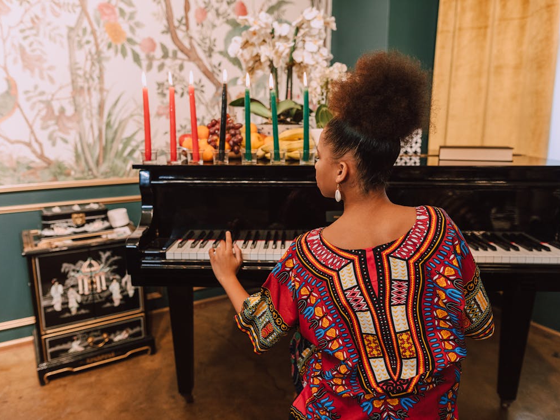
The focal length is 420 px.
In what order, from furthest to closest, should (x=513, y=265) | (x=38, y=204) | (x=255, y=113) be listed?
1. (x=38, y=204)
2. (x=255, y=113)
3. (x=513, y=265)

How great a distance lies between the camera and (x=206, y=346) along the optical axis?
8.21 ft

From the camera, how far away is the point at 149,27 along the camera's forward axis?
8.39 ft

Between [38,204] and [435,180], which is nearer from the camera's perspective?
[435,180]

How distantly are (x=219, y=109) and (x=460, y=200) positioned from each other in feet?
5.86

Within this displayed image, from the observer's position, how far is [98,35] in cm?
241

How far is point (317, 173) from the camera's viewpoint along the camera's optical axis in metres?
1.01

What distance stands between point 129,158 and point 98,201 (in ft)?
1.08

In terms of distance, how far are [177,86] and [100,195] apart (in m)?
0.85

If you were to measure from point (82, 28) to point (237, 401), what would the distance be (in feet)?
7.17

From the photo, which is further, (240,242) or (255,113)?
(255,113)

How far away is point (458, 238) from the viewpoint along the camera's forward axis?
3.16ft

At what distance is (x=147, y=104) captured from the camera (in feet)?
5.39

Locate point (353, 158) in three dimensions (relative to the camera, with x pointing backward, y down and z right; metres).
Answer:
(-0.94, -0.12, 0.17)

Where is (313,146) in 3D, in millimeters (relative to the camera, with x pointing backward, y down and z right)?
(-1935, -295, 157)

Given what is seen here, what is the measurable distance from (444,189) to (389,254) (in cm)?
88

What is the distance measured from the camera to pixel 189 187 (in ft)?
5.34

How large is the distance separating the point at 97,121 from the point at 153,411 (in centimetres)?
165

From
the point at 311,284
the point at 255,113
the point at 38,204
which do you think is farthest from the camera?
the point at 38,204

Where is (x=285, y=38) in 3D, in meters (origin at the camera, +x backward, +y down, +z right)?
(-2.00, -0.82, 0.03)

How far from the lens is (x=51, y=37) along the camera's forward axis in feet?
7.54

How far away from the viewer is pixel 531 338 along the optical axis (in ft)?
8.44
